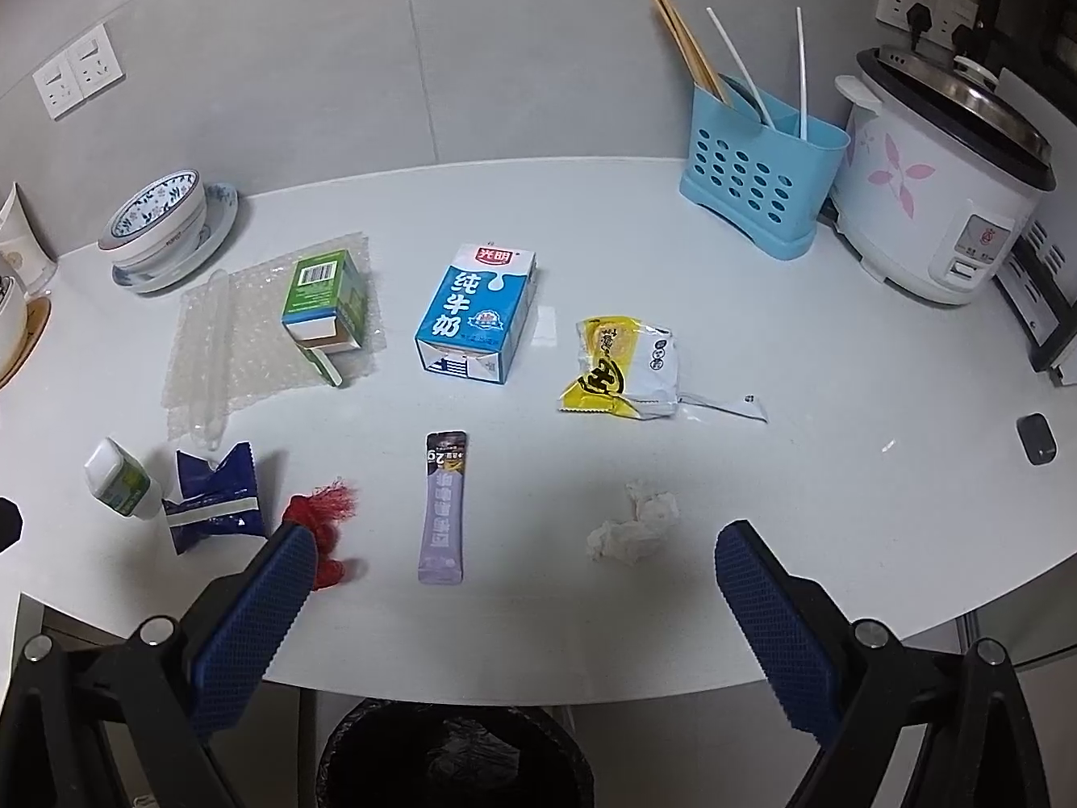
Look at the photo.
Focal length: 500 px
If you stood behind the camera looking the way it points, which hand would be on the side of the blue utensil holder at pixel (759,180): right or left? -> right
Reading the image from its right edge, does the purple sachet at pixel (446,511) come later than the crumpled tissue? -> yes
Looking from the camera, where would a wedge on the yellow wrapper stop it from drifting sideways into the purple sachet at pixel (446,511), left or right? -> left
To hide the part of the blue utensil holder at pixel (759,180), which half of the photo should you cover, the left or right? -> right
